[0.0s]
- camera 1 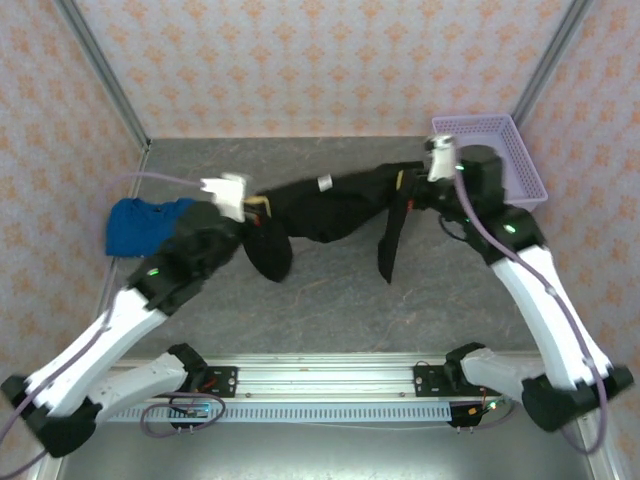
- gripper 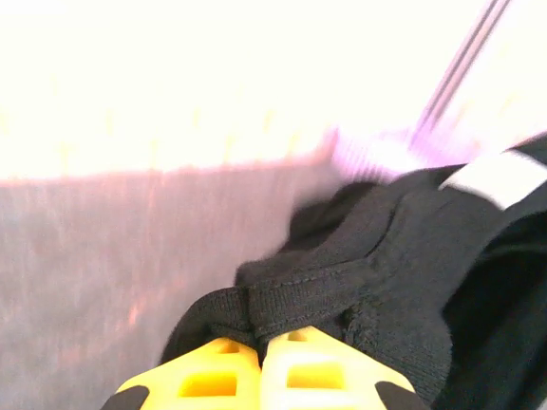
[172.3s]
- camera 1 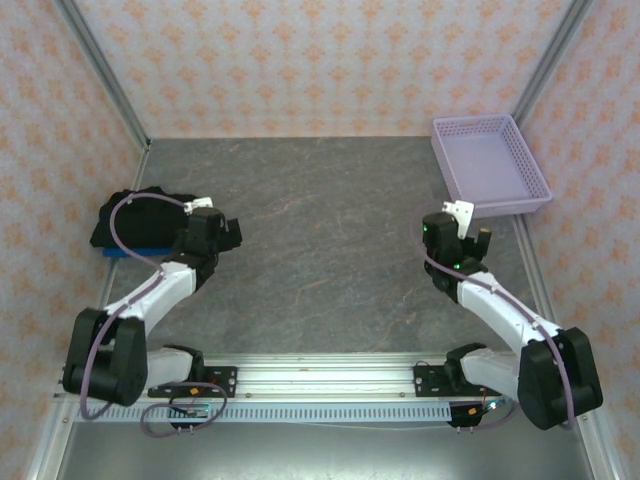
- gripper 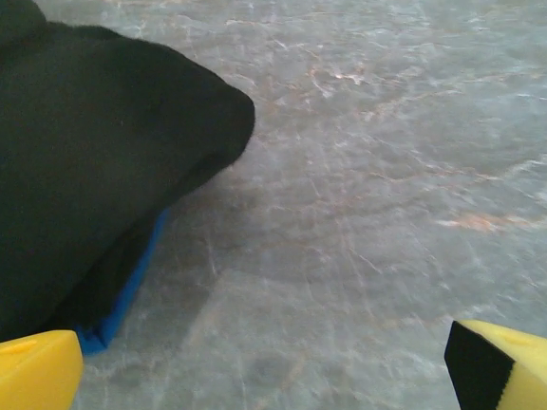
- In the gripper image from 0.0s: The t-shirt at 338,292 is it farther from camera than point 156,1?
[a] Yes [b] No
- b
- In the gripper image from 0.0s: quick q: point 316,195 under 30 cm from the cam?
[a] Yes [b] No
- b
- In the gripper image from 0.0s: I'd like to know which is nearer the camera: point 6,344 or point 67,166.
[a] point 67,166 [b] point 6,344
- b
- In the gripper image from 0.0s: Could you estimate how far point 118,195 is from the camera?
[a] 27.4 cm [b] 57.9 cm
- b
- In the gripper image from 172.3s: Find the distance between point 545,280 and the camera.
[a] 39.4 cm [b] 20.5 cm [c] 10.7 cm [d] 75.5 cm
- b
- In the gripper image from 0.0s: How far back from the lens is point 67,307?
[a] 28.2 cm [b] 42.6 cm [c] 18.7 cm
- b
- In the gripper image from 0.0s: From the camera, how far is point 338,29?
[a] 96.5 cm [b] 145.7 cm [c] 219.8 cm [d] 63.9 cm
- d
